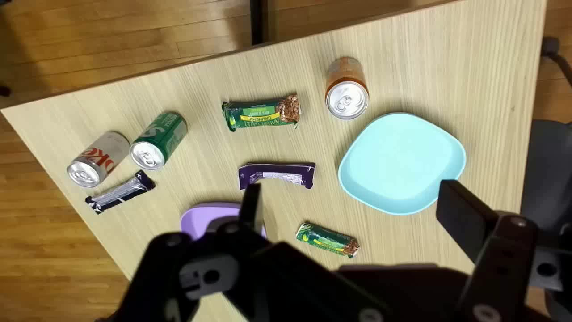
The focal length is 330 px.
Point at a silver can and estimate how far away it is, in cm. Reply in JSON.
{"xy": [90, 168], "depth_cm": 52.9}
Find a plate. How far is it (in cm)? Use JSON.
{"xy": [404, 155], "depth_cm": 57.1}
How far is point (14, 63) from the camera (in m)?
1.357
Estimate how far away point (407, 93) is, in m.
0.513
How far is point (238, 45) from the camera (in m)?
1.215
